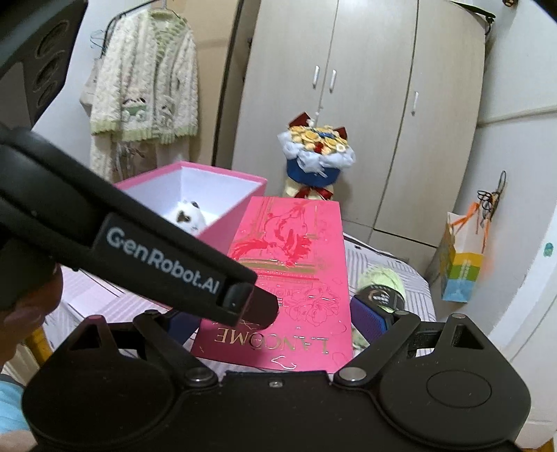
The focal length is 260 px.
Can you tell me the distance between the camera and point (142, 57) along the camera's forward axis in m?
0.778

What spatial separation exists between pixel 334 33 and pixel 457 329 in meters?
1.176

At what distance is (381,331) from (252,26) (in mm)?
1485

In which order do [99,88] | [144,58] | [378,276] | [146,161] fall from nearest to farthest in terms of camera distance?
1. [378,276]
2. [99,88]
3. [144,58]
4. [146,161]

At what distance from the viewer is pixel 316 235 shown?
19.1cm

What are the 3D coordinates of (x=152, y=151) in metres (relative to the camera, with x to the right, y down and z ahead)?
(-0.699, -0.513, 1.308)

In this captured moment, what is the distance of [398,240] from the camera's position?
3.613ft

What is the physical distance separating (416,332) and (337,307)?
0.061 meters

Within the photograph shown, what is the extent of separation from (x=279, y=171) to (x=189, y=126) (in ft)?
1.630

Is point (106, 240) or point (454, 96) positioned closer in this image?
point (106, 240)

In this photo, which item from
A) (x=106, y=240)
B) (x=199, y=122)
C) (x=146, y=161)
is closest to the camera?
(x=106, y=240)

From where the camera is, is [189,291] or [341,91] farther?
[341,91]

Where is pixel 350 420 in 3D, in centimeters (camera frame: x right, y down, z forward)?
(1.6, 3.7, 4.2)

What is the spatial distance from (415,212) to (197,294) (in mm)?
1165

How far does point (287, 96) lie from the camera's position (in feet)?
3.219

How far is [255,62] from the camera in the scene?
0.946m

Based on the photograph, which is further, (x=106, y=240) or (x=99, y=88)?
(x=99, y=88)

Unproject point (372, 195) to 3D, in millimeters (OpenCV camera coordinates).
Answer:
(422, -194, 1056)

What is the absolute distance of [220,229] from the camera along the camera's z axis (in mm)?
325

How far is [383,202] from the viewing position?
1.052 metres

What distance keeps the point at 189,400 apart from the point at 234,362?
0.069 m

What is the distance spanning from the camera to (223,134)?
1289mm

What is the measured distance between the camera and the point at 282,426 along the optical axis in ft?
0.137
